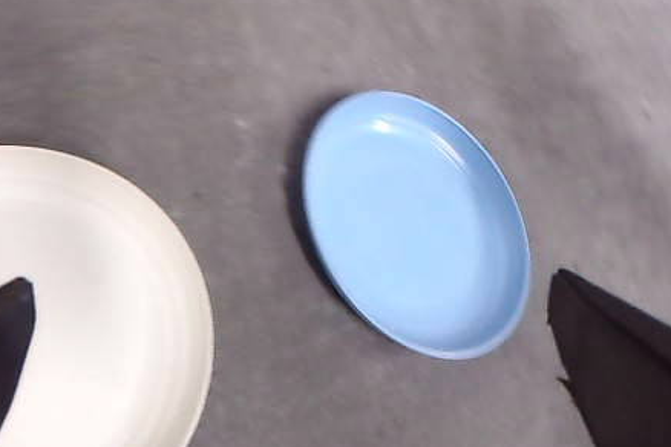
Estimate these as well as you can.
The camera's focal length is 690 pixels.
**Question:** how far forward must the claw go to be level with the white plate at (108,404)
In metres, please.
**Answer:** The white plate at (108,404): 0.190 metres.

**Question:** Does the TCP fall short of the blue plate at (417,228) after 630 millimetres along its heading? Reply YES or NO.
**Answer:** NO.

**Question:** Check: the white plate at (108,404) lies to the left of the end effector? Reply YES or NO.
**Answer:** YES.

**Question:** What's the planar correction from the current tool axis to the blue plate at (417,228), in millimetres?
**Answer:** The gripper should go 91 millimetres to the right and 184 millimetres down.

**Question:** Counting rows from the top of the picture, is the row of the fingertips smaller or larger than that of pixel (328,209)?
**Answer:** The row number is larger for the fingertips.

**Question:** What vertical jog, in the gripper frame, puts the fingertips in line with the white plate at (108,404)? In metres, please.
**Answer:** Shift 0.197 metres down.

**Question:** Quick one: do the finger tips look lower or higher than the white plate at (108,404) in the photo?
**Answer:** The finger tips are higher in the photo.

